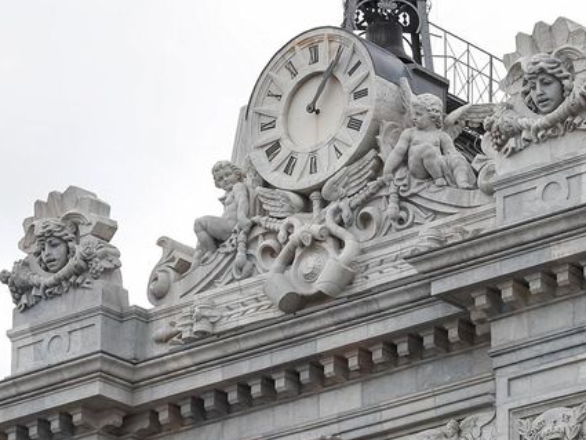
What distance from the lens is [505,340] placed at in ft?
146

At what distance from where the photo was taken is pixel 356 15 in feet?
181

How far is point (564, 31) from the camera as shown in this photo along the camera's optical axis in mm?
45030

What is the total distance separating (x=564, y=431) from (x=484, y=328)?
2.31 m

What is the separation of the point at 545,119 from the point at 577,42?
1070mm

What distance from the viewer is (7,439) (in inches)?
1938

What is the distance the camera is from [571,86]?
44.7m

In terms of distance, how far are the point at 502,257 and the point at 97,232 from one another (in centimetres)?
783

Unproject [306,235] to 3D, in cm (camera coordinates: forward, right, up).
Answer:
(4790, 18, -20)

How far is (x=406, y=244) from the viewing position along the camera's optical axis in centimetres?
4704

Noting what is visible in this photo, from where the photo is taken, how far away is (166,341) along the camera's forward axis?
160 ft

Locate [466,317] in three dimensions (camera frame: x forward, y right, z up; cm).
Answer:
(4523, 219, -123)

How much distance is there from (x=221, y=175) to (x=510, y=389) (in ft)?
23.1

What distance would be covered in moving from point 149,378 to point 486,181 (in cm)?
559

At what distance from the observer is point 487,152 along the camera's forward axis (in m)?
46.7

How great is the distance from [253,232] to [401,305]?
3.59 metres

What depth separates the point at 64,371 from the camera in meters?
48.3

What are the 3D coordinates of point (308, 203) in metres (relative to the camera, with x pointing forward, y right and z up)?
(48.68, 0.21, 0.22)
